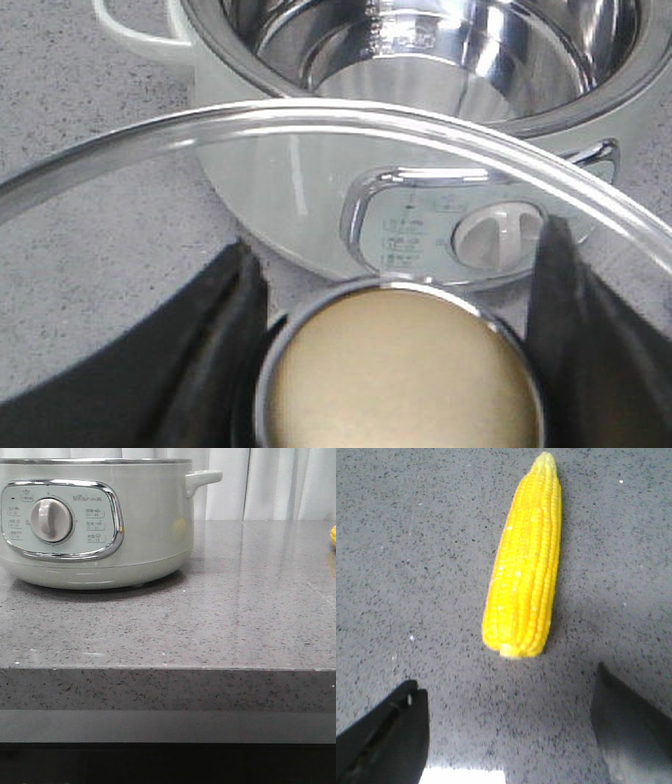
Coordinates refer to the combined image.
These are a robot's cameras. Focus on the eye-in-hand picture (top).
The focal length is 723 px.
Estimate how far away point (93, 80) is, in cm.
45.6
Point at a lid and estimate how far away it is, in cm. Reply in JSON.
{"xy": [399, 410], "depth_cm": 9.3}
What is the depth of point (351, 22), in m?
0.445
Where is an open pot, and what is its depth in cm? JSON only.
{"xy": [427, 11], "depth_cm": 45.1}
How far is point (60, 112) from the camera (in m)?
0.436
